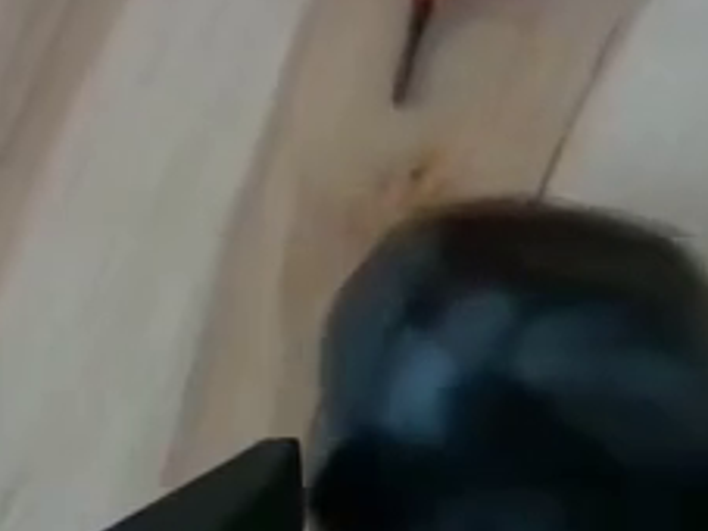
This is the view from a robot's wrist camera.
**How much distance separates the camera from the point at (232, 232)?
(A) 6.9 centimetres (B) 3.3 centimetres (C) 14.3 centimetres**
(C)

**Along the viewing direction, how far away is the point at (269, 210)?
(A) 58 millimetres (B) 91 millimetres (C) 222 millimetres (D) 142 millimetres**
(D)

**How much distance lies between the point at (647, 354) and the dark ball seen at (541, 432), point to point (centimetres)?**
1.3 centimetres.

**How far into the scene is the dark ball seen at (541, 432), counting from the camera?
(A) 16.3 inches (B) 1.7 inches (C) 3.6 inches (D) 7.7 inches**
(C)

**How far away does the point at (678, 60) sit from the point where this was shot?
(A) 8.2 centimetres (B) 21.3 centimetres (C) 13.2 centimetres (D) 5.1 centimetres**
(C)

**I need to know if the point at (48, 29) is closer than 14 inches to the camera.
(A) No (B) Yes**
(B)

